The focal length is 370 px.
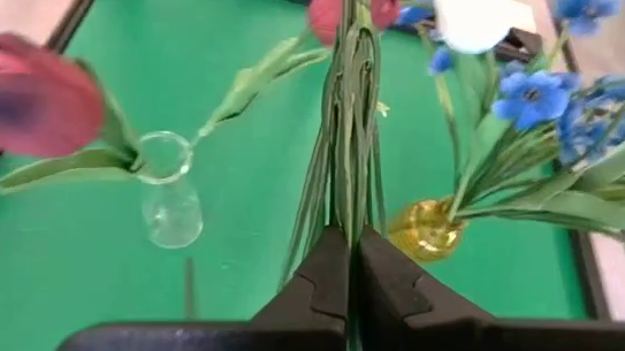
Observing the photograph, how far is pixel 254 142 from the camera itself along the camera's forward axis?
471 mm

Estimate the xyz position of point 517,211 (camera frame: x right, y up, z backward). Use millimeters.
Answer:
(157, -28, -287)

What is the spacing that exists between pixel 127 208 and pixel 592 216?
1.337 ft

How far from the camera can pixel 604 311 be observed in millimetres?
463

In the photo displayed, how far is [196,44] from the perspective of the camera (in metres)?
0.523

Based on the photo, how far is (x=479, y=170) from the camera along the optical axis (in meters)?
0.296

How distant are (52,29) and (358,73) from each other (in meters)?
0.531

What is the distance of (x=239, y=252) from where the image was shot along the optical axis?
1.318ft

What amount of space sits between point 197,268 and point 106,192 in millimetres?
131

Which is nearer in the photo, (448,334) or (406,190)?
(448,334)

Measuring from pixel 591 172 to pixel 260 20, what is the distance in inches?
19.17

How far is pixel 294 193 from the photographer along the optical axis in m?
0.450

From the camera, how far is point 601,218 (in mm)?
221

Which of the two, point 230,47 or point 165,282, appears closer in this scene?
point 165,282

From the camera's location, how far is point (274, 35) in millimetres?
567

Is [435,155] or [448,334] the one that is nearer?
[448,334]

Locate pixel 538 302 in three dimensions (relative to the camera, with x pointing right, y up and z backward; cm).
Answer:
(28.0, -15.7, -45.9)

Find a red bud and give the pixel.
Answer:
(18, 96)
